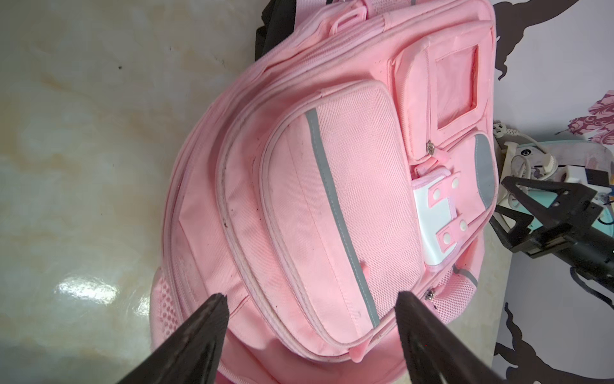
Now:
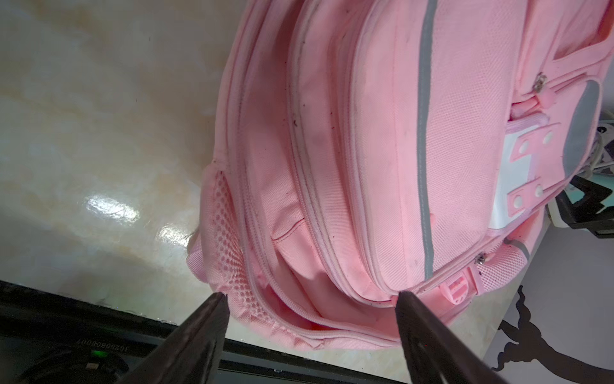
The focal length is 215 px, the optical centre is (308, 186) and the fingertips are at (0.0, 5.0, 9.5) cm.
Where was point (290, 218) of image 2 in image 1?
[236, 297]
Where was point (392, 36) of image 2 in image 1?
[289, 156]
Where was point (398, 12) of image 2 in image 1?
[288, 142]
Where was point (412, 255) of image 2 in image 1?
[355, 308]
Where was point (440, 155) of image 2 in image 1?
[358, 219]
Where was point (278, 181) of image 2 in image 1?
[222, 268]
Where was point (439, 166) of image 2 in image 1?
[360, 229]
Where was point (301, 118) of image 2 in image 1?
[230, 220]
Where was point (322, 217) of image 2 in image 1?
[262, 292]
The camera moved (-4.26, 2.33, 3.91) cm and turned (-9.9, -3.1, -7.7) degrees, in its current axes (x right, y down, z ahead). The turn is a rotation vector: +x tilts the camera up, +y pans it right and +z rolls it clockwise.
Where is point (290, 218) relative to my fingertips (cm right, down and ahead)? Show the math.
Same point in image 1: (236, 297)
Lens distortion: small
Without the rotation = (236, 297) rotated by (9.9, 3.1, 7.7) degrees = (242, 243)
Shift in x = 242 - 290 = -48 px
Pixels from centre = 242 - 308 = -66 px
Depth = (focal length * move right - pixels from centre * move ahead) / shift = (215 * (-4.26) - (-66) * 3.91) / (-48) = (-915.9 - (-258.06)) / (-48) = -657.84 / (-48) = 13.7 cm
Right of the camera = (x - centre x) * depth / focal length = (290 - 308) * 13.7 / 215 = -1.1 cm
Down from the camera = (y - centre y) * depth / focal length = (218 - 186) * 13.7 / 215 = 2.0 cm
From the fingertips = (right, down, depth) - fingertips = (-1.1, 2.0, 13.7) - (0.0, 5.0, 9.5) = (-1.1, -3.0, 4.2) cm
Would the fingertips close on that exact spot? no
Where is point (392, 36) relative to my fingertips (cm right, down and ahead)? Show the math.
Same point in image 1: (289, 156)
Lens distortion: small
Without the rotation = (289, 156) rotated by (9.9, 3.1, 7.7) degrees = (307, 115)
Shift in x = 307 - 392 = -85 px
Pixels from centre = 307 - 308 = -1 px
Depth = (focal length * move right - pixels from centre * move ahead) / shift = (215 * (-4.26) - (-1) * 3.91) / (-85) = (-915.9 - (-3.91)) / (-85) = -911.99 / (-85) = 10.7 cm
Right of the camera: about 4.2 cm
Down from the camera: about -7.0 cm
From the fingertips = (right, down, depth) - fingertips = (4.2, -7.0, 10.7) - (0.0, 5.0, 9.5) = (4.2, -12.0, 1.2) cm
Would the fingertips close on that exact spot? no
